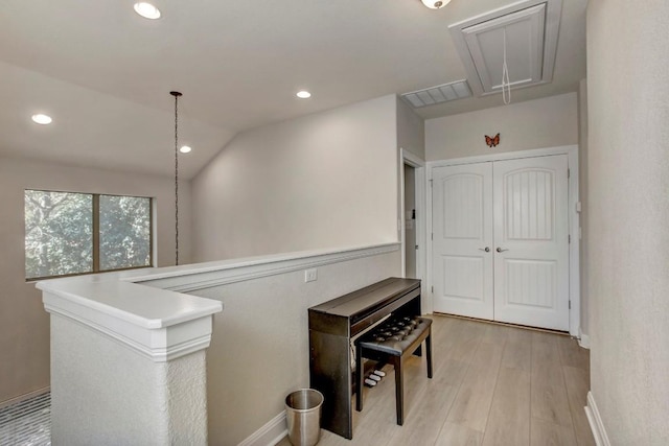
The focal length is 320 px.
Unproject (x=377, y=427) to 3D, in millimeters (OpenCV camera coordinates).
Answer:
(274, 1296, 2020)

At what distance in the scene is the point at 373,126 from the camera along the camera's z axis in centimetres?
354

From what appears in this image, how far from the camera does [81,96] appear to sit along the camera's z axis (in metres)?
3.18

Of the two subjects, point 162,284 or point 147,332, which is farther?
point 162,284

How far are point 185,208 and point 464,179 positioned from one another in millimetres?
4480

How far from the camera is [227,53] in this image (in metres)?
2.56

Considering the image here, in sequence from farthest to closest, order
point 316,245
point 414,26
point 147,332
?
point 316,245
point 414,26
point 147,332

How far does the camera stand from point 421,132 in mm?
4195

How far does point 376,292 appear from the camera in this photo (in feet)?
8.55

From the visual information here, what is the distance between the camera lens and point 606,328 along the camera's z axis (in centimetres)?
168

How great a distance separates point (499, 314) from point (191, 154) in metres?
4.80

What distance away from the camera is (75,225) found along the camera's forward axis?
4.36 m

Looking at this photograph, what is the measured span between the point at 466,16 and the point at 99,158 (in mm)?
4499

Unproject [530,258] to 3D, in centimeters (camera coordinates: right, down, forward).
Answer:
(227, 41, 369)

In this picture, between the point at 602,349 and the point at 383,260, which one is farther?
the point at 383,260

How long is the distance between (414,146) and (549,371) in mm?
2645

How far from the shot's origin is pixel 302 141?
162 inches

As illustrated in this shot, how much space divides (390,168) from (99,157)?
12.3ft

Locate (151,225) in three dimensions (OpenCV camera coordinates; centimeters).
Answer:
(-300, 3, 521)

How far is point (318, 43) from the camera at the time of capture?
95.7 inches

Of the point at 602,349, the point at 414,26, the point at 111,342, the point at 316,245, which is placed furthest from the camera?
the point at 316,245

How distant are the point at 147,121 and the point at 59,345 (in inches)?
132
